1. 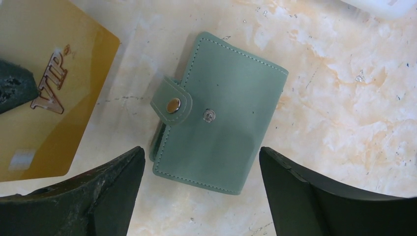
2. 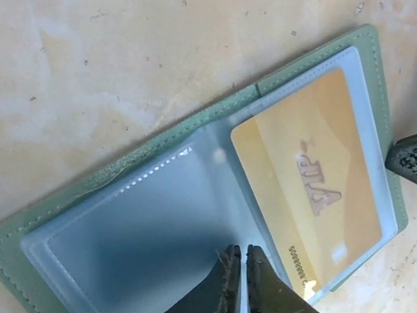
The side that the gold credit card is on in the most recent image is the right.
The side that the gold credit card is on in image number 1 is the left.
